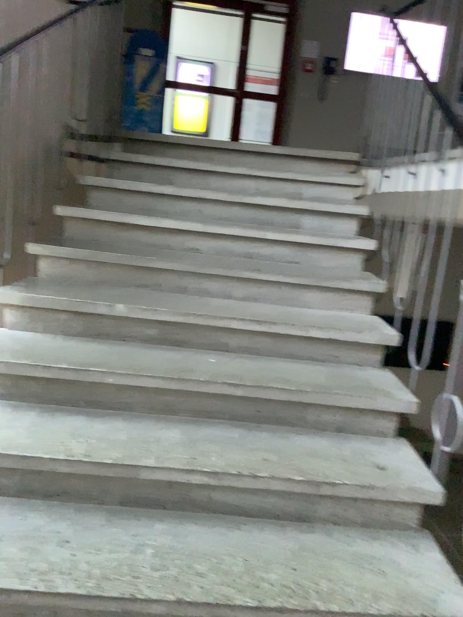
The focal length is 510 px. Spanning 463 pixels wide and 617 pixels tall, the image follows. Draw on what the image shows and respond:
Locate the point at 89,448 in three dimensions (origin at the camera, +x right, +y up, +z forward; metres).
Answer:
(-0.42, -0.44, 1.53)

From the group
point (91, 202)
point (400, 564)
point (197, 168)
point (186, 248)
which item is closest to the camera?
point (400, 564)

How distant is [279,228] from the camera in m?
2.68

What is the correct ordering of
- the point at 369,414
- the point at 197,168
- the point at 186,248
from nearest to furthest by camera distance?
the point at 369,414, the point at 186,248, the point at 197,168

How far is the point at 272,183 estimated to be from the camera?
308 centimetres

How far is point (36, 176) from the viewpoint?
2.94 meters

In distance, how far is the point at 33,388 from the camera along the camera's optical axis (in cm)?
178

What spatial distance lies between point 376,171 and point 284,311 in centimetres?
92

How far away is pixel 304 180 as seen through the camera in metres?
3.11

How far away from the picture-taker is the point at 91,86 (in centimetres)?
438

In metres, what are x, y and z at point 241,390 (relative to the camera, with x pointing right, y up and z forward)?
(0.04, -0.31, 1.78)

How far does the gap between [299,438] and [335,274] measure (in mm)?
906

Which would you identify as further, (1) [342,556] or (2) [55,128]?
(2) [55,128]

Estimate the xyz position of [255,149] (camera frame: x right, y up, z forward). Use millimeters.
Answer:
(157, 954, 3211)

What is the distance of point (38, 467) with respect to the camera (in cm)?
149

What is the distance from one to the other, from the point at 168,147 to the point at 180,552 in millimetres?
2560

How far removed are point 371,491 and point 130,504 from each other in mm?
712

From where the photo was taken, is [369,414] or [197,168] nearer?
[369,414]

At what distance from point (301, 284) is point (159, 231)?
79 cm

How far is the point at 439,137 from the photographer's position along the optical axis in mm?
2746

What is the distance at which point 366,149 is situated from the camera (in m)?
3.43

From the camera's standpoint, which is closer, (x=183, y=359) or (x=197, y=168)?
(x=183, y=359)

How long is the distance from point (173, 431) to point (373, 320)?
959 mm
